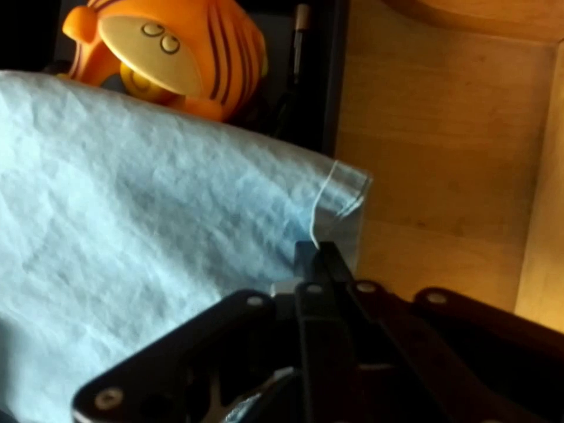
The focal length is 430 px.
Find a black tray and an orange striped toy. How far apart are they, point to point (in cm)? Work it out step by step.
Black tray: pixel (338, 64), depth ≈ 18.3 cm
Orange striped toy: pixel (228, 52), depth ≈ 17.3 cm
Offset in the image plane ≈ 4.7 cm
Depth offset = 18.3 - 17.3 = 1.0 cm
Total distance = √(offset in the image plane² + depth offset²) = √(4.7² + 1.0²) = 4.8 cm
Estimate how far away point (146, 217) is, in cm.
15.7
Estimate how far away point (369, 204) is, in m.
0.232
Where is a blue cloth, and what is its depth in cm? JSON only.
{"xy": [98, 224], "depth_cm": 16.2}
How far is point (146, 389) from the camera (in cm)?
8.7
